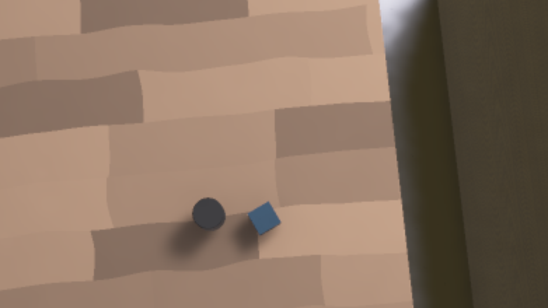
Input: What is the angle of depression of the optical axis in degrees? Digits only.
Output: 81
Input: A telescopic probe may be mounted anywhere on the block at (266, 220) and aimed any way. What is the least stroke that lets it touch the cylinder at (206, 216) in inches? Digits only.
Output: 1
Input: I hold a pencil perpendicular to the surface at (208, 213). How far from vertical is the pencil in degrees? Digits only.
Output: 0
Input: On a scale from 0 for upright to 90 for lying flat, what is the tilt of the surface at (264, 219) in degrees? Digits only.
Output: 90
